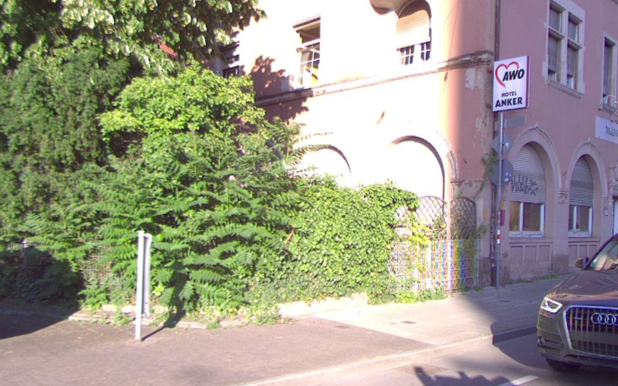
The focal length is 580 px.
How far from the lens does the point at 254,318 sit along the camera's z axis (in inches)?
333

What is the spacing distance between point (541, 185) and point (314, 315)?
9.69 metres

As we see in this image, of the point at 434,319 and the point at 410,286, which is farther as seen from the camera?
the point at 410,286

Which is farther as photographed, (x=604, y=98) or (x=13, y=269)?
(x=604, y=98)

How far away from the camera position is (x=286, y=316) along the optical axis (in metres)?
8.75

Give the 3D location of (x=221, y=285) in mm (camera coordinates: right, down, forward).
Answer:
(-1321, 1354, 8765)

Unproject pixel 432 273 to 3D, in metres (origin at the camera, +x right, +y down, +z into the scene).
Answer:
(2.56, 1.63, 12.06)

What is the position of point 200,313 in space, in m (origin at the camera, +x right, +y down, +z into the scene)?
(-1.60, 1.72, 8.59)

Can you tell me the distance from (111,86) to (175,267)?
11.1ft

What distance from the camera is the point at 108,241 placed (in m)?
8.83

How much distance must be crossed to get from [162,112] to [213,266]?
7.99 ft

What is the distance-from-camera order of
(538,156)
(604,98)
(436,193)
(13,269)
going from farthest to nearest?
(604,98), (538,156), (436,193), (13,269)

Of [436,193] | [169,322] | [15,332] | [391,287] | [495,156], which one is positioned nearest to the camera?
[15,332]

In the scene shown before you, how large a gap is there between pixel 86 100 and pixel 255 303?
4246mm

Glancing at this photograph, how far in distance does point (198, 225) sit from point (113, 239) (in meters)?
1.25

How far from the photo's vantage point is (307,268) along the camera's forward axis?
9.28 m

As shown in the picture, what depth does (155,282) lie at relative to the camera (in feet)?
28.6

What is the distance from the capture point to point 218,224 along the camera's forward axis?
873cm

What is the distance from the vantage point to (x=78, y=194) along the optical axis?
9.45 meters

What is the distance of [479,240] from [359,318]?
5376 mm

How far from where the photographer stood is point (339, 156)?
1709cm

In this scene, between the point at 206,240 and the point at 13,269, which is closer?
the point at 206,240

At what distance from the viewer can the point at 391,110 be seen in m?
15.5
